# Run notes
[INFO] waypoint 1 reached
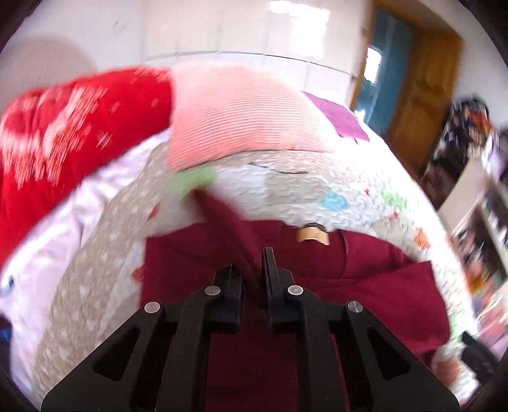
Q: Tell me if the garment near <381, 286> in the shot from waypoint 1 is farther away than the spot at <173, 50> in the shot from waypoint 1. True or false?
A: False.
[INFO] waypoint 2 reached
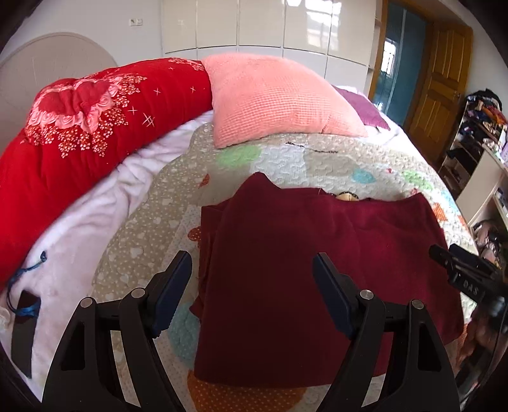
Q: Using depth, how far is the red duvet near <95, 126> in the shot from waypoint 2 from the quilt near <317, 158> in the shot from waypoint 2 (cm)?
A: 44.3 centimetres.
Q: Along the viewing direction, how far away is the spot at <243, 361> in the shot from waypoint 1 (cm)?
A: 13.7 centimetres.
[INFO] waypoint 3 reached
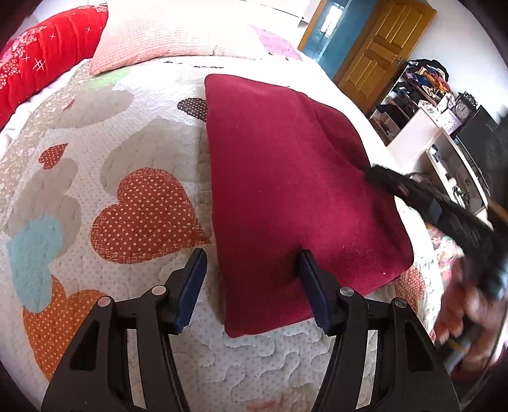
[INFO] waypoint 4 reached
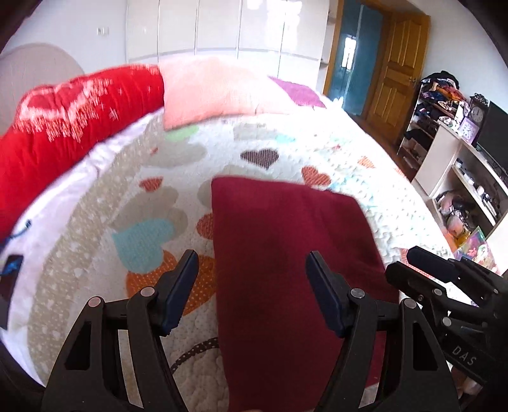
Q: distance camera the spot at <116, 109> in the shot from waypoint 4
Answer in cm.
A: 39.7 centimetres.
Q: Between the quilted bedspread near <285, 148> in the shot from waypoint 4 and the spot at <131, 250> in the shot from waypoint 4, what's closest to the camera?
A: The spot at <131, 250> in the shot from waypoint 4.
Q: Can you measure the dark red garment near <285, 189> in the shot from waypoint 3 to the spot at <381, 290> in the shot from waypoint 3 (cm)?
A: 15.5 centimetres.
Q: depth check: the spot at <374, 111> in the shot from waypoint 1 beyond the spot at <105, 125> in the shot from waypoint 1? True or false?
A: True.
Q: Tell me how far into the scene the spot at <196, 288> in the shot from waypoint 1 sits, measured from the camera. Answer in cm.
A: 18.9 centimetres.
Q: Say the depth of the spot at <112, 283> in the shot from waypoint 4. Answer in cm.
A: 17.3 centimetres.
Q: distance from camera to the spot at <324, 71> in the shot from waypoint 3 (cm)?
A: 52.5 centimetres.
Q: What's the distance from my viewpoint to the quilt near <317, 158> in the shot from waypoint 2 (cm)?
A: 37.1 centimetres.
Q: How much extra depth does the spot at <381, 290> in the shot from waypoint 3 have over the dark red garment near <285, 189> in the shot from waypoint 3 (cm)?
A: 2.5 centimetres.
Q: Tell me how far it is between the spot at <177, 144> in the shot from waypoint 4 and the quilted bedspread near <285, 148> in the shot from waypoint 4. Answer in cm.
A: 24.2 centimetres.
